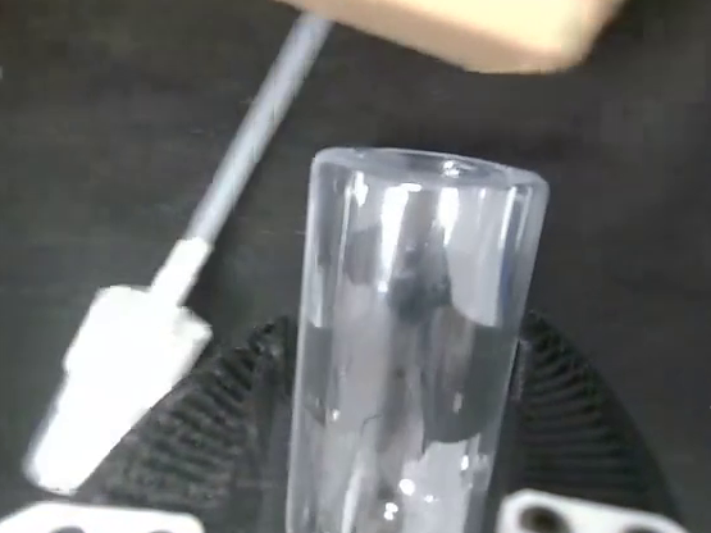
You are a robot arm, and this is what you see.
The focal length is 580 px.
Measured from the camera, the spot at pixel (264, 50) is 12.1 cm away.
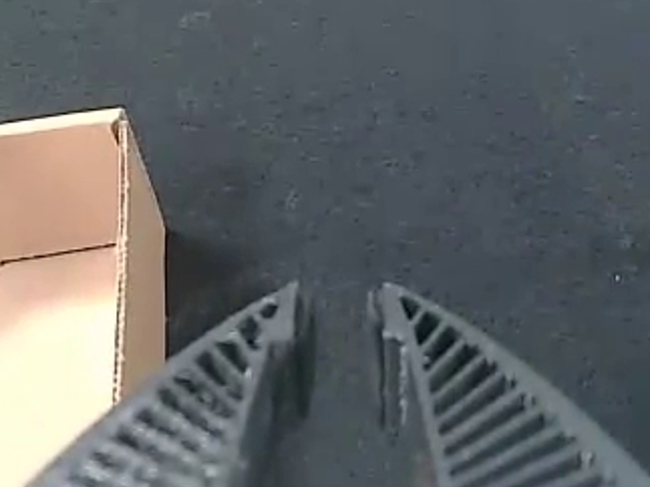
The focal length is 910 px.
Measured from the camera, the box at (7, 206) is 27.3 cm away.
